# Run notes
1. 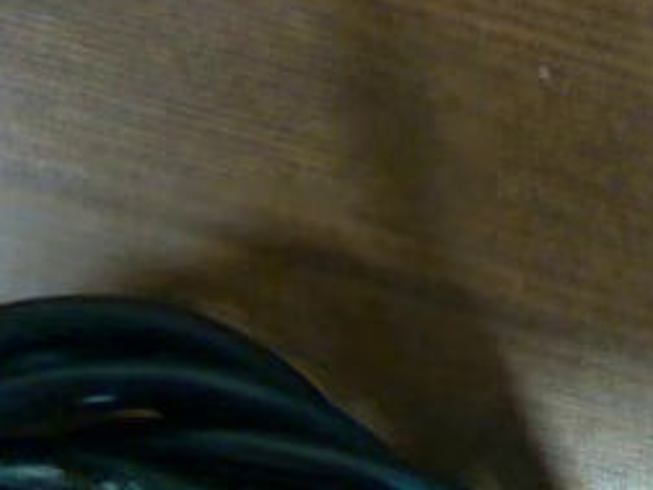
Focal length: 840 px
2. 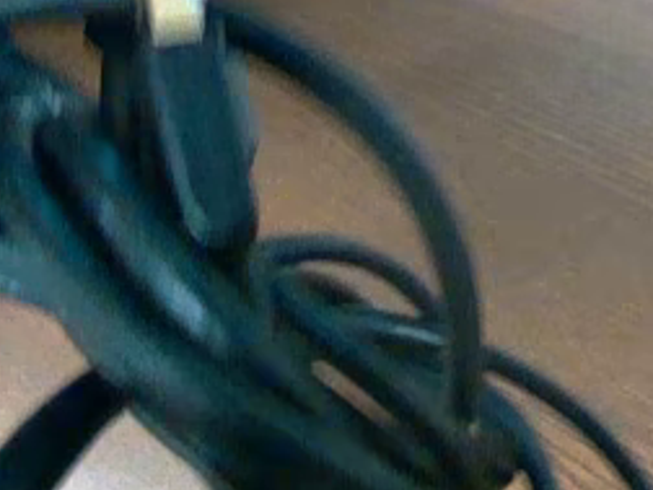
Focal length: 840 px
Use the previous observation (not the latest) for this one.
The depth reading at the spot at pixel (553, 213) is 101 millimetres.
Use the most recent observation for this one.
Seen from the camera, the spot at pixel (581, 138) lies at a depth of 523 millimetres.
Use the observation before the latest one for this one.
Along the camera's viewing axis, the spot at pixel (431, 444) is 110 millimetres out.
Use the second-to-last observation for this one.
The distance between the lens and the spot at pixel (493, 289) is 104 millimetres.
